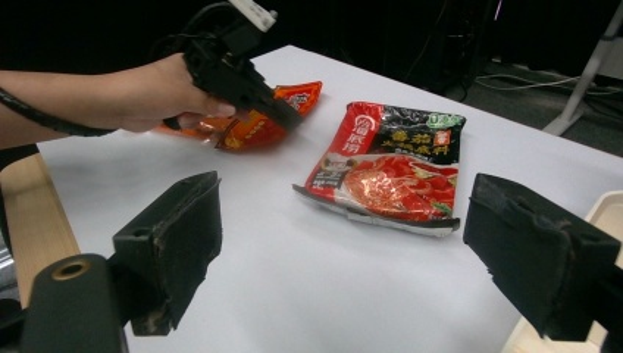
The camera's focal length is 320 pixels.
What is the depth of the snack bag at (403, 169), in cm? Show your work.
Actual size ~ 13.7 cm
Endpoints: (322, 157), (456, 177)
Apparent size = sqrt((456 - 322)**2 + (177 - 157)**2) = 135 px
Depth = focal length * actual size / apparent size = 320 * 13.7 / 135 = 32.5 cm
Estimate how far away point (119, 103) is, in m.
0.305
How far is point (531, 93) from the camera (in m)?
1.722
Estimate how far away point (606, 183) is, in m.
0.331
